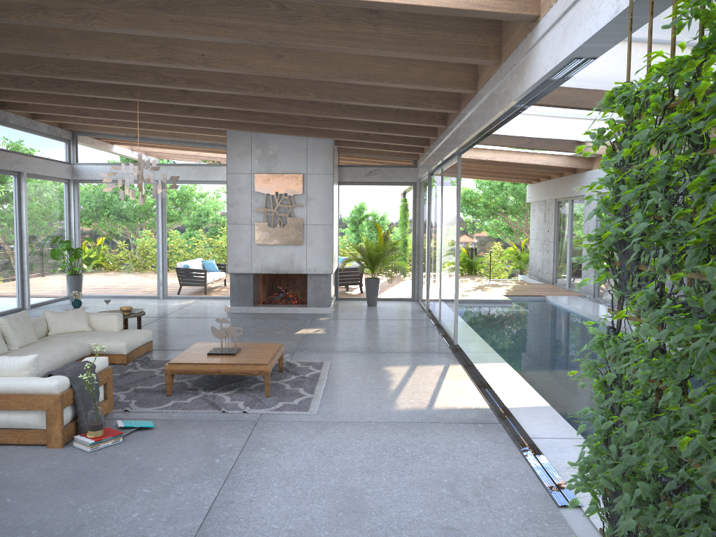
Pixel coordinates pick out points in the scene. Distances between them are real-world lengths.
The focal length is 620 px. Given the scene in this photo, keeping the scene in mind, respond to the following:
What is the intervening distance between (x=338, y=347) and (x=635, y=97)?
6.57m

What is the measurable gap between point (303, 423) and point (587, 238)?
3339 millimetres

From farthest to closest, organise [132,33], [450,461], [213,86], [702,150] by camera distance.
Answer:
[213,86]
[132,33]
[450,461]
[702,150]

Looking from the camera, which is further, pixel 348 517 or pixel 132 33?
pixel 132 33

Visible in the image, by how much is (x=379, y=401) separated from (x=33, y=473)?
10.0 ft

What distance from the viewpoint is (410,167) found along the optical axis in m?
13.9

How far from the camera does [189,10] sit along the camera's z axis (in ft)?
17.4

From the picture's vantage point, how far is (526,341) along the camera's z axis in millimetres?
9640

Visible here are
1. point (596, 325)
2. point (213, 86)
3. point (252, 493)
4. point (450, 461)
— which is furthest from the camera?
point (596, 325)

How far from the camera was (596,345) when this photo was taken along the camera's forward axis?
2859mm

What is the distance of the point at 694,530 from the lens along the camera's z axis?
81.5 inches

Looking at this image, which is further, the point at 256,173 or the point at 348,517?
the point at 256,173

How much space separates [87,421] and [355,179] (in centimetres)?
960

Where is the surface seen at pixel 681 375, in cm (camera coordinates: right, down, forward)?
(115, 38, 221)

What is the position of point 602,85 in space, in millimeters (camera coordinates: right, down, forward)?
(3061, -2290, 7766)

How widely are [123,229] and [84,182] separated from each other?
135cm

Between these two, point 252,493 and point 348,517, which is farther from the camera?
point 252,493

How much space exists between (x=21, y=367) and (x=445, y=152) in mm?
6314

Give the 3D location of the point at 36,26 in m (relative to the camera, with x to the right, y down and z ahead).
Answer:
(-3.36, -2.52, 6.47)

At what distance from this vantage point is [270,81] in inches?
301

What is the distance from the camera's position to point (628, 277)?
106 inches

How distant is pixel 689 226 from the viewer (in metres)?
2.13

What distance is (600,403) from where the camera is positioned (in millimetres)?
2889
